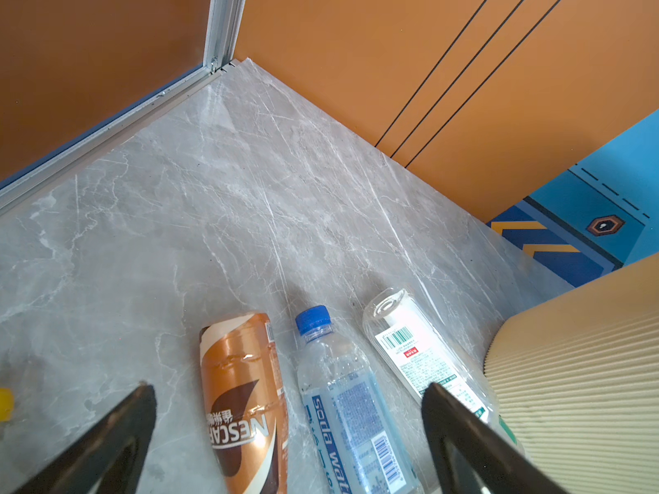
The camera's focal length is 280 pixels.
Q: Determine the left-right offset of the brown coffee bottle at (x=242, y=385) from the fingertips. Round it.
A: 0.03 m to the left.
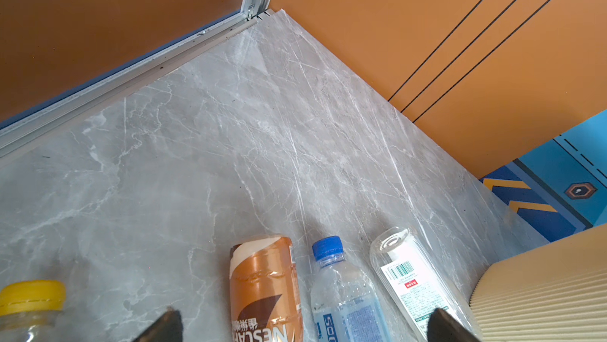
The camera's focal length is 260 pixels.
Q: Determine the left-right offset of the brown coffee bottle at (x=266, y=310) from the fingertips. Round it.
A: 0.03 m to the left.
